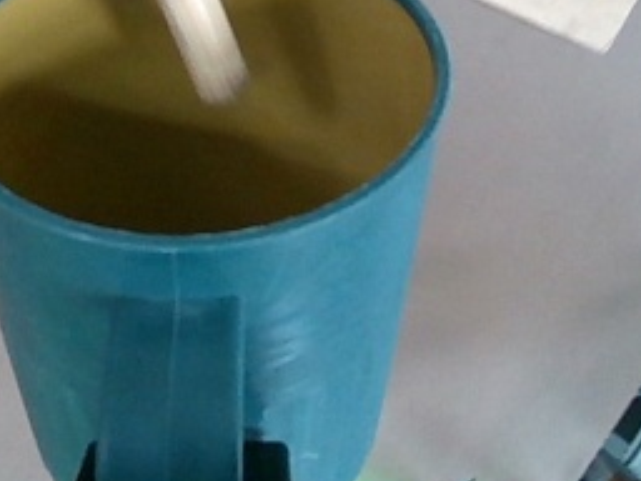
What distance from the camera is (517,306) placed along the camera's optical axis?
116.6 centimetres

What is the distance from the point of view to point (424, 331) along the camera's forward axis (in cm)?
101.5

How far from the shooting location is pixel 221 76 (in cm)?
17.5

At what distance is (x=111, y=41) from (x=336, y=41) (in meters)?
0.04

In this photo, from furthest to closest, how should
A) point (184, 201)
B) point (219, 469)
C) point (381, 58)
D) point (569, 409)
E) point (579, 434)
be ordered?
1. point (579, 434)
2. point (569, 409)
3. point (184, 201)
4. point (381, 58)
5. point (219, 469)

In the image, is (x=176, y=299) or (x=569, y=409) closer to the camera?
(x=176, y=299)

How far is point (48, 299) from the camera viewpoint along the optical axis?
0.14 meters

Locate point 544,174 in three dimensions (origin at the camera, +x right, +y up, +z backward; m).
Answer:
(0.226, 0.069, -1.003)

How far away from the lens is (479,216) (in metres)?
0.95

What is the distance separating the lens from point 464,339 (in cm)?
110.8

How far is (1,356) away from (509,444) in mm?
1015

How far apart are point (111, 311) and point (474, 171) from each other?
0.77 meters

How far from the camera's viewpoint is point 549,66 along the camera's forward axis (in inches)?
34.53

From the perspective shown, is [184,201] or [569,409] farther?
[569,409]

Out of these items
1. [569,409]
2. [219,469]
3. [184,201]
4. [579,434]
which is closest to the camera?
[219,469]

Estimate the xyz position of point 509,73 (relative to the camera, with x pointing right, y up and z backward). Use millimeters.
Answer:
(161, 143, -833)

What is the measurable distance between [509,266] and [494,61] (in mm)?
332

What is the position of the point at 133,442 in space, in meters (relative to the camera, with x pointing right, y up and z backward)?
(-0.024, -0.025, -0.126)

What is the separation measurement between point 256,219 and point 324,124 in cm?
3.2

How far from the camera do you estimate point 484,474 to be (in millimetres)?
1458

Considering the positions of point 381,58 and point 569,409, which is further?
point 569,409

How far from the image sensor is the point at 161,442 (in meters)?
0.13

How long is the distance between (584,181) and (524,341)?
253mm
